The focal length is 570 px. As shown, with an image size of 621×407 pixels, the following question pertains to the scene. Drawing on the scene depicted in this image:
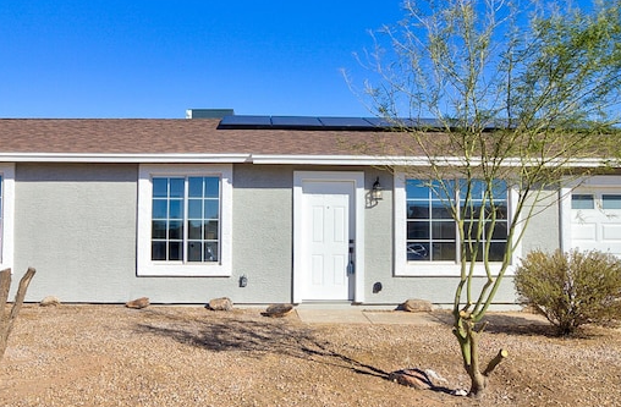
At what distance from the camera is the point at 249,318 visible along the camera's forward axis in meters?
9.14

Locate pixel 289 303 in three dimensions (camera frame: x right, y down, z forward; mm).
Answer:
(-404, 1794, 10105)

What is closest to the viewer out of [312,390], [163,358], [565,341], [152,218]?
[312,390]

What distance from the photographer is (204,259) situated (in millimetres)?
10299

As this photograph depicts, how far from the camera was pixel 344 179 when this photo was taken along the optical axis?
1050 cm

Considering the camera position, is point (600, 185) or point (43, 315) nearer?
point (43, 315)

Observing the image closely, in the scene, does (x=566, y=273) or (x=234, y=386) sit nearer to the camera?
(x=234, y=386)

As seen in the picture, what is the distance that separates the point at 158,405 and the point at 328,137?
7.60m

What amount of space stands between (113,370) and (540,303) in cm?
589

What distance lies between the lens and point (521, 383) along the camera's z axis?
226 inches

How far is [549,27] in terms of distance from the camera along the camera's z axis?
5167 mm

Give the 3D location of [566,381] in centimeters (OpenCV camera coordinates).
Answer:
(252, 178, 581)

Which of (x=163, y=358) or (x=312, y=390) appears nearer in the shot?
(x=312, y=390)

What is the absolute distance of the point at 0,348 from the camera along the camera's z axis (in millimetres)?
5455

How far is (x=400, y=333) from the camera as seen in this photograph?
8.13 meters

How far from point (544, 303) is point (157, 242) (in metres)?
6.45

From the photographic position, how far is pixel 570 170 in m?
6.44

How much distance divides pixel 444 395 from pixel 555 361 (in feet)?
6.63

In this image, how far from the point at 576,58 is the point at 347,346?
4109 millimetres

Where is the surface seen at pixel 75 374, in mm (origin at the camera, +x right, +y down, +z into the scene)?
(-2366, 1719, 5525)

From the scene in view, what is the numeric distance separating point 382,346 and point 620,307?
339 centimetres

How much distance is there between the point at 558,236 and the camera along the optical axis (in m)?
10.8

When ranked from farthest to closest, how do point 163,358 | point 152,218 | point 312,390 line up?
point 152,218, point 163,358, point 312,390
